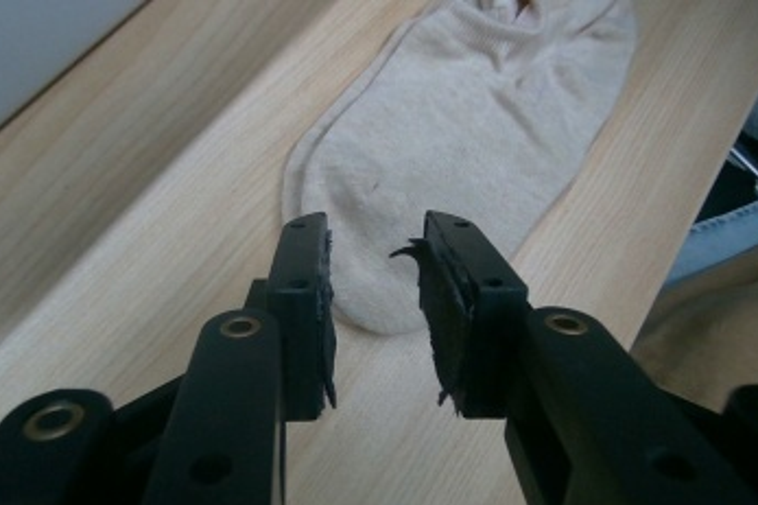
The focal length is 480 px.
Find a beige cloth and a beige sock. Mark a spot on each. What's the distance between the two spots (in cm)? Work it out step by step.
Beige cloth: pixel (719, 342), depth ≈ 23.2 cm
Beige sock: pixel (457, 134), depth ≈ 18.5 cm
Difference across the image ≈ 16.7 cm
Depth difference = 23.2 - 18.5 = 4.7 cm
Total distance = √(difference across the image² + depth difference²) = √(16.7² + 4.7²) = 17.3 cm
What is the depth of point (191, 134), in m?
0.160
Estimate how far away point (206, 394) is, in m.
0.062
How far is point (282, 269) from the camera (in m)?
0.088
